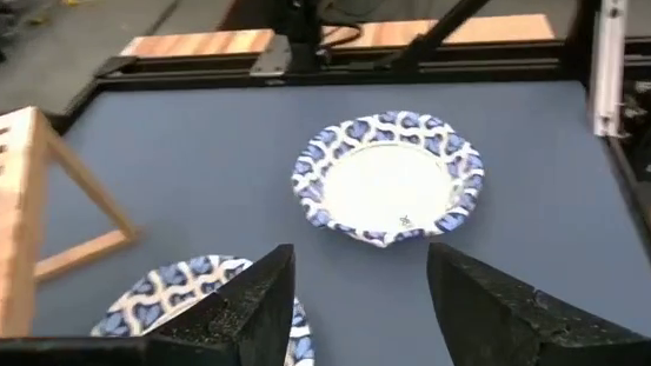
### depth from camera for the point at (107, 37)
Measure in cm. No need to be exact. Number only.
264

### depth from camera for the point at (179, 102)
Measure in cm. No need to be exact. Number only.
62

### depth from camera for the point at (360, 293)
Measure in cm. No need to be exact. Number only.
35

### depth from camera for the point at (94, 47)
Measure in cm. No need to be exact. Number only.
254

### depth from camera for the point at (290, 72)
Measure in cm. No need to be exact. Number only.
58

### depth from camera for the point at (532, 238)
Measure in cm. No need to be exact. Number only.
37

